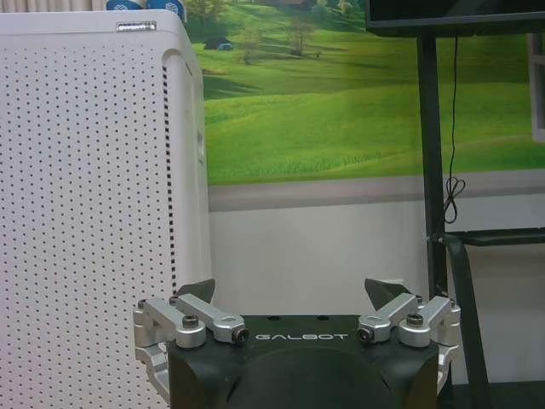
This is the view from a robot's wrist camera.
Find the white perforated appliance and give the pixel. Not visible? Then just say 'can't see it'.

(86,214)

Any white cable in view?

No.

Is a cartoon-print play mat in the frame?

No.

